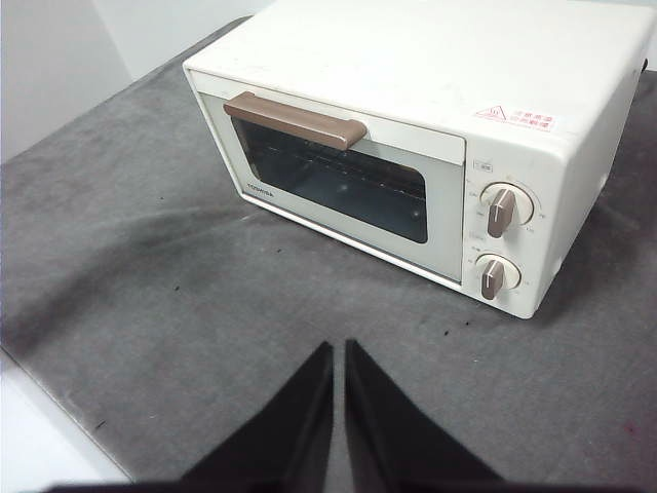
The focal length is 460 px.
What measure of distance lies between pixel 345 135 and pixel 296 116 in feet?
0.179

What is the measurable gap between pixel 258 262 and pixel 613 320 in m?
0.361

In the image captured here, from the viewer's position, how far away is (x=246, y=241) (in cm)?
56.0

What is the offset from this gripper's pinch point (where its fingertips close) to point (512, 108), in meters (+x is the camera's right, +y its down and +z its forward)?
(0.116, -0.120, 0.185)

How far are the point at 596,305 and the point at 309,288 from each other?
27.6 centimetres

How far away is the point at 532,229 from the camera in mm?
324

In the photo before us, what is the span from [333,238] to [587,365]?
283 mm

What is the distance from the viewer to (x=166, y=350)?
0.474m

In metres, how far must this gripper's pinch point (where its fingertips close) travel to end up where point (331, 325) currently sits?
0.342

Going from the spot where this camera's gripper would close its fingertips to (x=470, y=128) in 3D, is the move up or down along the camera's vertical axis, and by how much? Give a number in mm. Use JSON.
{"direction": "up", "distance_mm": 105}

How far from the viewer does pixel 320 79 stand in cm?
37.9

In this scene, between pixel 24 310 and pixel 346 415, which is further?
pixel 24 310

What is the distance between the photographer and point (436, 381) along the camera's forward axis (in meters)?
0.403

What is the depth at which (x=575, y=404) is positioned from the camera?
37.1 cm

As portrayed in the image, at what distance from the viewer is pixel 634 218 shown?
0.484 metres

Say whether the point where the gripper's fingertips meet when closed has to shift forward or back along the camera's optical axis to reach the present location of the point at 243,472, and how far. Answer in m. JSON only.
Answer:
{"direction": "back", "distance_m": 0.055}

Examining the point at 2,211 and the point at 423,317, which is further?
the point at 2,211

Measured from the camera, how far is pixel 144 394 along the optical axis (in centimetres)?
44.3

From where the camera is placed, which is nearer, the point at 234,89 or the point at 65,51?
the point at 234,89

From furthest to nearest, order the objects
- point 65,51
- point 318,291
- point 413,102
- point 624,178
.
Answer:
point 65,51
point 624,178
point 318,291
point 413,102

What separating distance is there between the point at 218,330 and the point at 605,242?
0.404 metres

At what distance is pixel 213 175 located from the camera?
662 millimetres

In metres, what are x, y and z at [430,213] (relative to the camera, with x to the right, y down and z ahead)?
(0.078, -0.027, 0.382)

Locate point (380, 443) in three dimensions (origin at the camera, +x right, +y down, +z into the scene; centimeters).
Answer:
(0.7, 3.2, 7.5)

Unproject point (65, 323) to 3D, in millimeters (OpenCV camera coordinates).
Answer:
(-304, 87, 521)

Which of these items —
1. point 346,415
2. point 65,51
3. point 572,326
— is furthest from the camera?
point 65,51

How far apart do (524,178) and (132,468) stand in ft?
1.273
